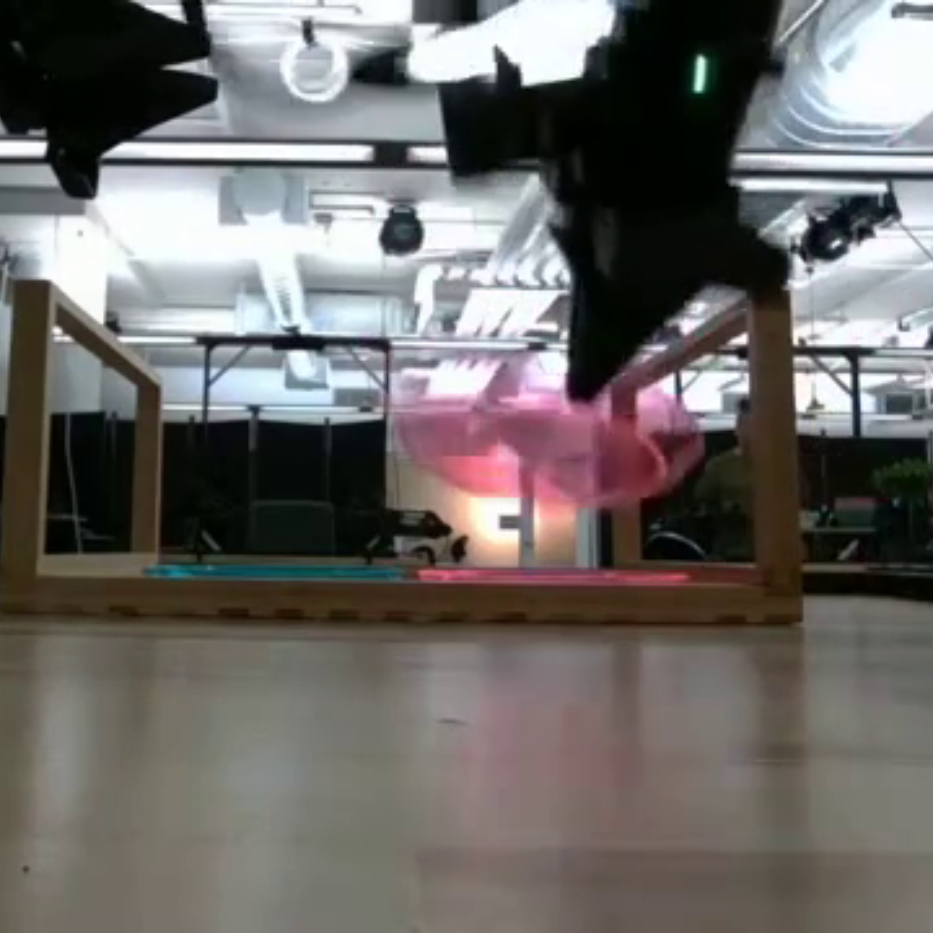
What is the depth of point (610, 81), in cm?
29.5
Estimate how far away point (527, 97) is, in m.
0.284
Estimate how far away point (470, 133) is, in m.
0.297
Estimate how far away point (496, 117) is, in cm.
28.7
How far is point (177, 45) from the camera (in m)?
0.393
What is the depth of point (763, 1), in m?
0.279
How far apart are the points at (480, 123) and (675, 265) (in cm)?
8.4
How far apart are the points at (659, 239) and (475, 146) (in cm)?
7.6
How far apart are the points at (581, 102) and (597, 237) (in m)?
0.066
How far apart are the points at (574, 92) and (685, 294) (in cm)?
9.2
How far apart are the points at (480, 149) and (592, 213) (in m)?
0.046
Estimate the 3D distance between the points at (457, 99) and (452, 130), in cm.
2.1
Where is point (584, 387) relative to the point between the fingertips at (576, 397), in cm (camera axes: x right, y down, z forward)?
0.1, -0.4, -0.9
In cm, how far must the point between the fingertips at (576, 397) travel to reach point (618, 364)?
2.7
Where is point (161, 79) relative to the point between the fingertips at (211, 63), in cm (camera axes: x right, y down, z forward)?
-2.8, 0.1, 1.5
